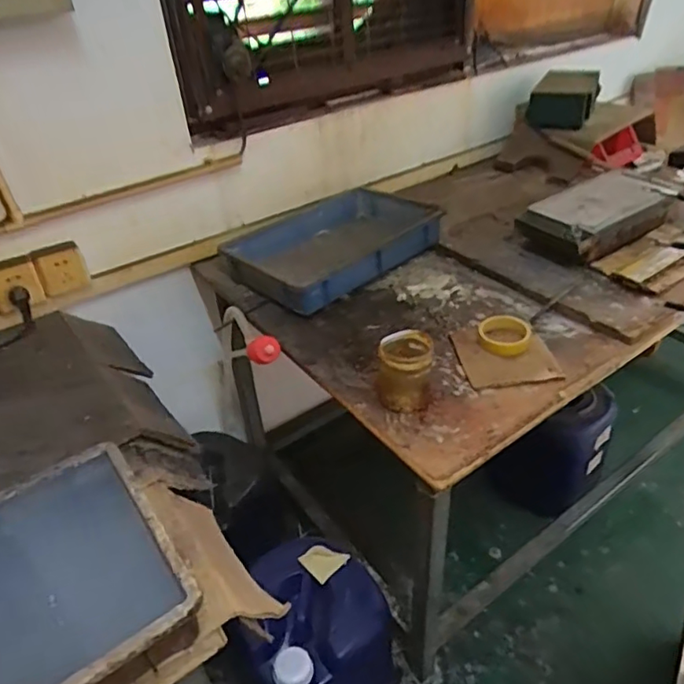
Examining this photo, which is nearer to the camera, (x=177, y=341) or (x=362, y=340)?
(x=362, y=340)

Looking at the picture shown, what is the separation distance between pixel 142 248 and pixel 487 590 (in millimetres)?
1120

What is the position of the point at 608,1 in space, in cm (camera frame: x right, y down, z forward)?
(93.2, -119.0, 196.8)

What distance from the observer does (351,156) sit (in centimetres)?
148.4

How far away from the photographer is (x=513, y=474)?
5.173 feet

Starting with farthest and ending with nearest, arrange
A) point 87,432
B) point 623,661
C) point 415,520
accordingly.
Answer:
1. point 415,520
2. point 623,661
3. point 87,432

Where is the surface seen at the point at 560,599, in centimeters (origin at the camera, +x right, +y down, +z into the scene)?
(57.2, 67.5, 147.6)

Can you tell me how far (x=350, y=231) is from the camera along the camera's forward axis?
1.450 m

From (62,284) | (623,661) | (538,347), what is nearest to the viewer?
(538,347)

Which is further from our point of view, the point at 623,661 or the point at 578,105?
the point at 578,105

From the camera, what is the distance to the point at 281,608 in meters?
0.722

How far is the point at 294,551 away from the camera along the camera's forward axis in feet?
4.032

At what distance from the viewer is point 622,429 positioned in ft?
6.803

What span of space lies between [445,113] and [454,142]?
137 mm

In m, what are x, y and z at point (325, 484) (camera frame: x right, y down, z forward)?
(-0.049, 0.431, 1.701)

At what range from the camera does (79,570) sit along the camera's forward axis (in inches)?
24.91

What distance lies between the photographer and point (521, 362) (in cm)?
97.8

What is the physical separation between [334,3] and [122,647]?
4.601 feet

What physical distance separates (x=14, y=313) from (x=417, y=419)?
807mm

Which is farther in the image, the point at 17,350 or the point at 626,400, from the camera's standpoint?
the point at 626,400

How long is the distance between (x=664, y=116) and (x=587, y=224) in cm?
137.3

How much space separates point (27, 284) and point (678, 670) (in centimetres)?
160.1

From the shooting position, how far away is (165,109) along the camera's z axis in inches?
43.01
